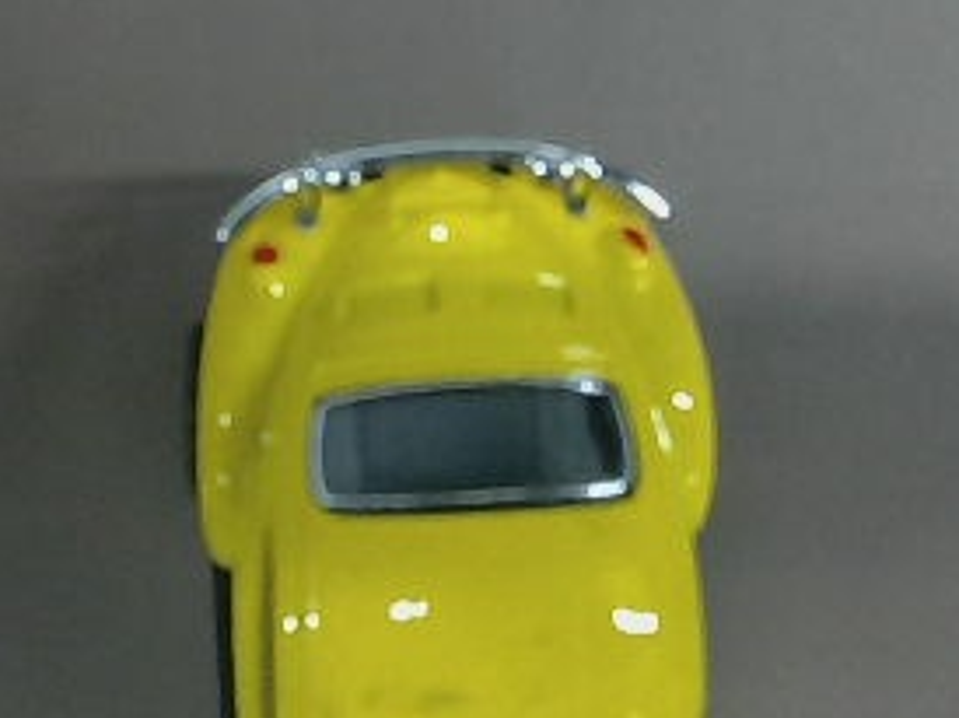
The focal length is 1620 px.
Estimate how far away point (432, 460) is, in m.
0.134
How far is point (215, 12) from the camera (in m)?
0.167
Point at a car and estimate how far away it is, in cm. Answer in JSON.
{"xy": [456, 415], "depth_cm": 13.4}
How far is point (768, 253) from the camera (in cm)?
17.7
